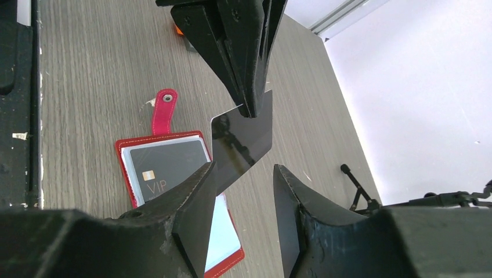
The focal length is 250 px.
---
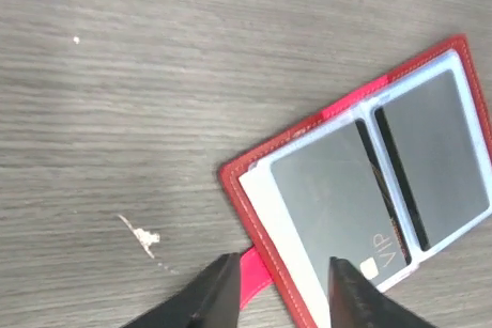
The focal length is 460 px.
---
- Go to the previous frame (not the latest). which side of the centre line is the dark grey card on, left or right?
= left
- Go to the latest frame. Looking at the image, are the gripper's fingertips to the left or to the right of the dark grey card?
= left
